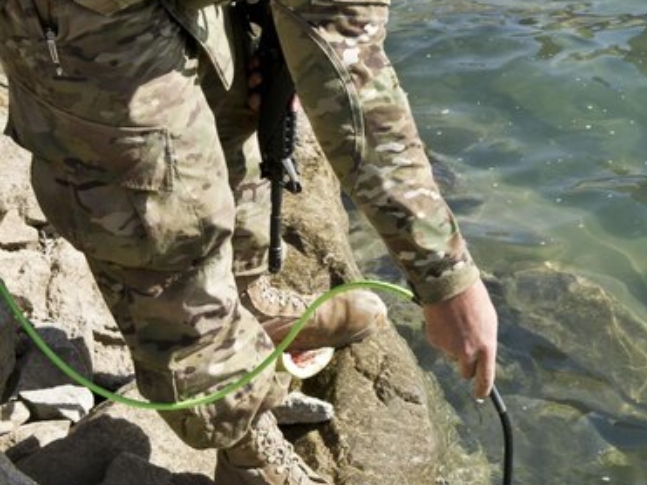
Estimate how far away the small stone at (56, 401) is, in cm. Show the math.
Opposite edges: (17, 396), (95, 403)
True size ≈ 22.3 cm
Size in pixels = sqrt((95 - 17)^2 + (403 - 396)^2) = 78 px
Focal length ≈ 1460 px
Distance = focal length * true size / size in pixels = 1460 * 22.3 / 78 = 417.4 cm
